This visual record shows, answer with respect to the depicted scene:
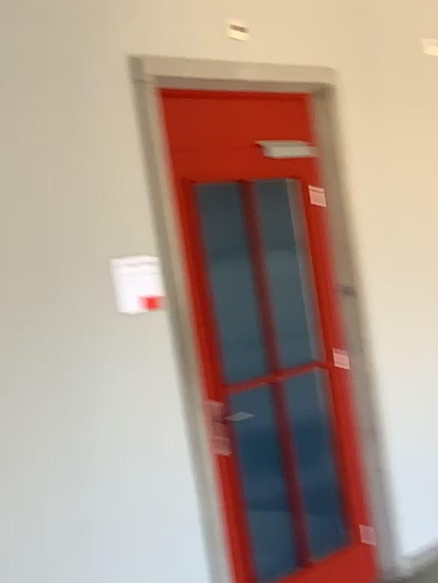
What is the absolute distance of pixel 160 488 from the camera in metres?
4.33

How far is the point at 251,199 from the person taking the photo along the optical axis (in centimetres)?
500

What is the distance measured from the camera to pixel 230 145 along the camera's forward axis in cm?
492

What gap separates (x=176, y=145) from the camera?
4.63m

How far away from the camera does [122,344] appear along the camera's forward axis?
14.0 ft

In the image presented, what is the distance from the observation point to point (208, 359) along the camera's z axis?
15.1 feet

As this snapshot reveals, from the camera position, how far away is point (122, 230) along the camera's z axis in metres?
4.35
